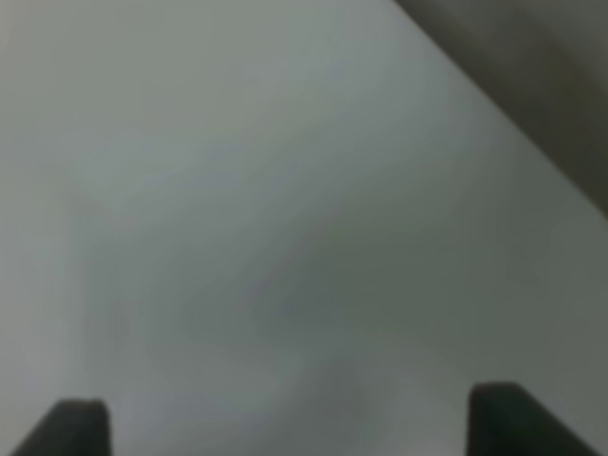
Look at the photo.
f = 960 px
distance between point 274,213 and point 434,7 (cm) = 12.0
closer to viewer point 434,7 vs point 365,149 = point 365,149
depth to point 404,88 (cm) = 25.6
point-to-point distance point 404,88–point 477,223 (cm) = 4.1
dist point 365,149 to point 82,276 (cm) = 8.0
